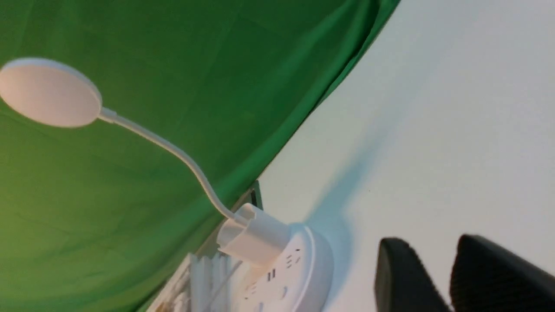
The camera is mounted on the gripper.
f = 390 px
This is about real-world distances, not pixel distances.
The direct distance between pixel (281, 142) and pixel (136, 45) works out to 0.27 meters.
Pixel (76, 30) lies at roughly 0.56 meters from the camera.
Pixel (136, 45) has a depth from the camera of 0.58 meters.
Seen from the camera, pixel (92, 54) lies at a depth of 0.57 meters.
